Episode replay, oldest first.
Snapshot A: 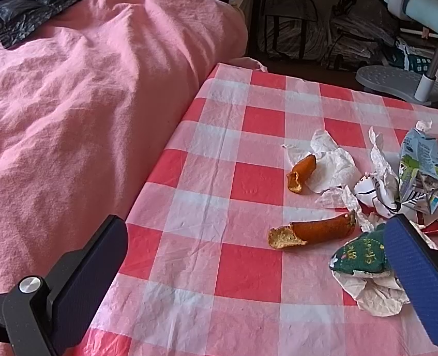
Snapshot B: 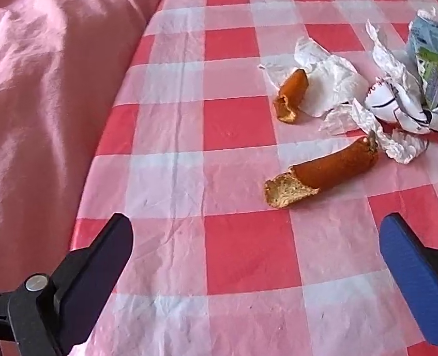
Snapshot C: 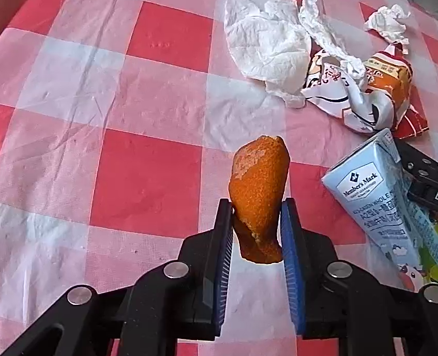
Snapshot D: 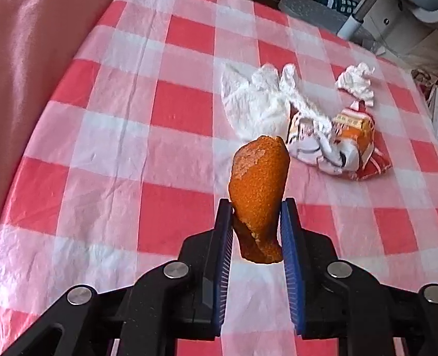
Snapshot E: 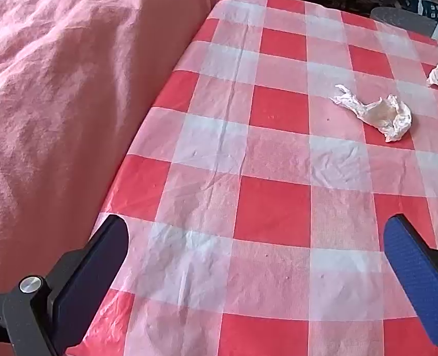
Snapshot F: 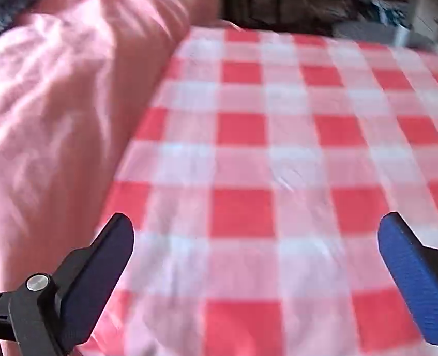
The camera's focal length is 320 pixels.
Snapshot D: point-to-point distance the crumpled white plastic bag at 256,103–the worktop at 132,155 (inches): 5.3
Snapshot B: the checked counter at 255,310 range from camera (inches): 6.9
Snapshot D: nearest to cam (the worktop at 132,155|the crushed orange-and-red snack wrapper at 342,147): worktop
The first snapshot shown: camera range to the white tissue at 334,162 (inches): 14.1
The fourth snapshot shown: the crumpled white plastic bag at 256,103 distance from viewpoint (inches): 12.0
